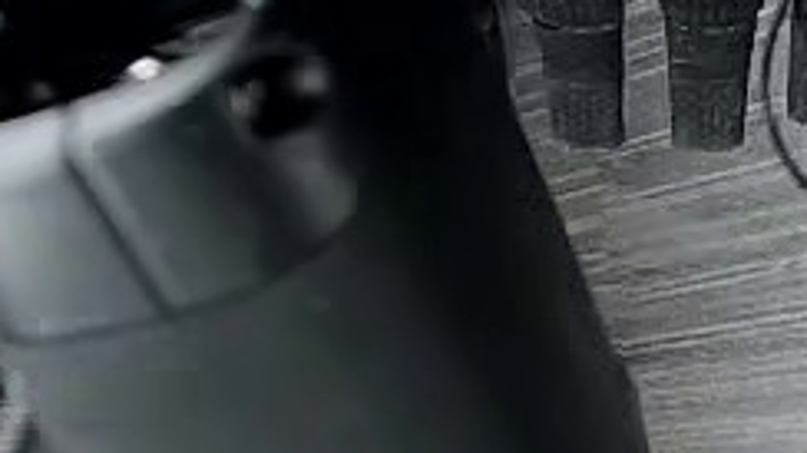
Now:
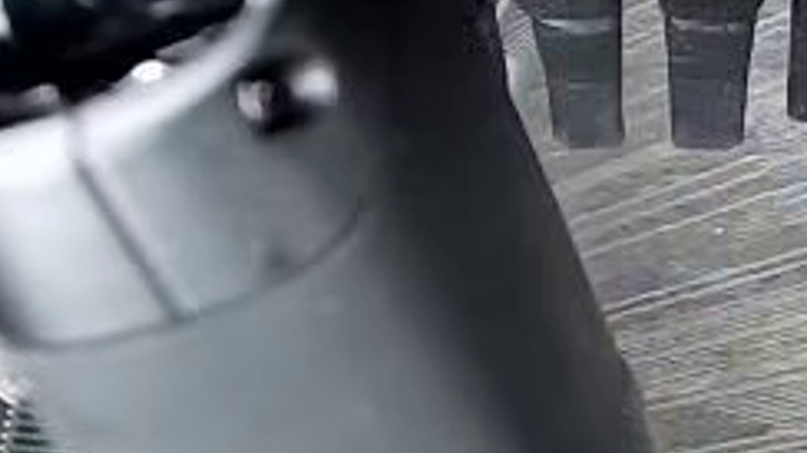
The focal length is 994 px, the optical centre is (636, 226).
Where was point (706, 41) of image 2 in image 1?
on the gripper
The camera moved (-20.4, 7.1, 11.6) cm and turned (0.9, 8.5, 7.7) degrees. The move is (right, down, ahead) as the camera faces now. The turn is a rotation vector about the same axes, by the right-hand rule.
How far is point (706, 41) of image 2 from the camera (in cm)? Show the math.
In image 1: it moves with the camera, so can't triangulate
Estimated depth: about 15.0 cm
